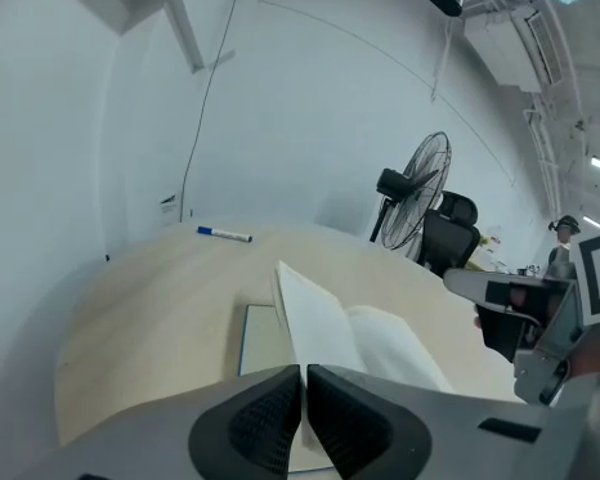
Which is nearer to the camera, would you say: pixel (x=370, y=191) or pixel (x=155, y=241)? Pixel (x=155, y=241), I think.
Which is nearer to the camera, would you say: pixel (x=169, y=372) or pixel (x=256, y=102)? Pixel (x=169, y=372), I think.
Which is nearer to the camera, would you say: pixel (x=246, y=93) or pixel (x=298, y=128)? Pixel (x=246, y=93), I think.
Need depth of pixel (x=379, y=149) from the camera. I need it in mm. Depth: 1569 millimetres.
Say how far pixel (x=155, y=241) is from pixel (x=169, y=372). I need it in mm. Best guess: 361 millimetres.
What's the distance between pixel (x=379, y=149) and pixel (x=370, y=191), in mm? About 366 millimetres, straight-line.
